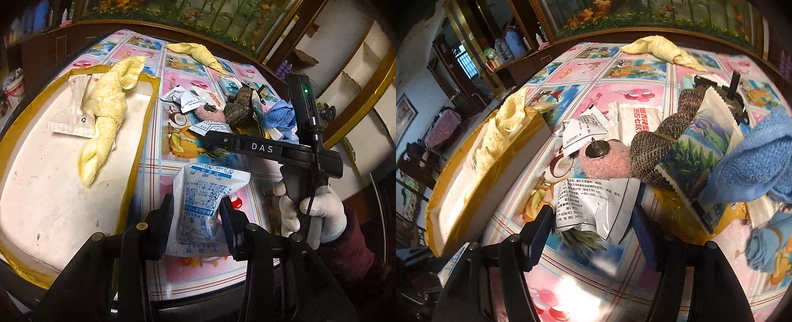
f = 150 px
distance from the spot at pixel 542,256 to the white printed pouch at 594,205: 7.4 cm
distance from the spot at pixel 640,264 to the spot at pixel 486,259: 10.8 cm
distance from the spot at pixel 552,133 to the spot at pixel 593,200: 13.5 cm
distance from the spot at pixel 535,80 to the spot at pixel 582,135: 32.2 cm
